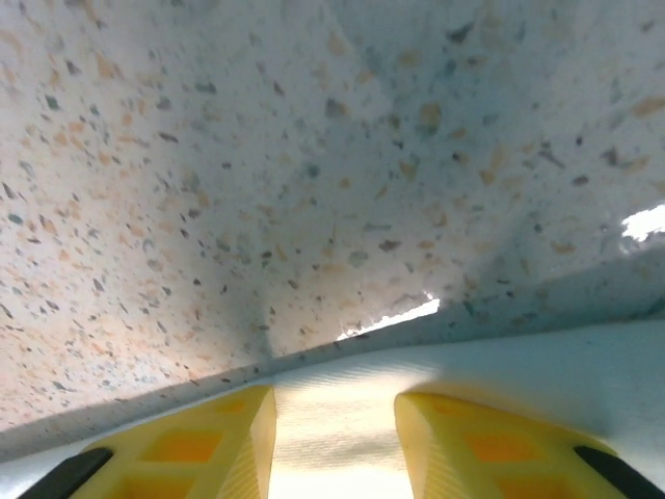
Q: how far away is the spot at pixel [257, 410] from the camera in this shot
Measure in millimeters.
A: 76 mm
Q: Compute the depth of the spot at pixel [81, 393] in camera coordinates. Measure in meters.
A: 0.120 m
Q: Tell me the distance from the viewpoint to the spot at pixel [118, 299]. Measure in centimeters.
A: 9.4 cm
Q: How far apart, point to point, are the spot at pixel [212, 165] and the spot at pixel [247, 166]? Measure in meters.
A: 0.007 m
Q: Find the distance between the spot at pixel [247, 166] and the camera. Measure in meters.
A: 0.069 m
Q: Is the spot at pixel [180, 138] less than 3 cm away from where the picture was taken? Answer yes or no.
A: no
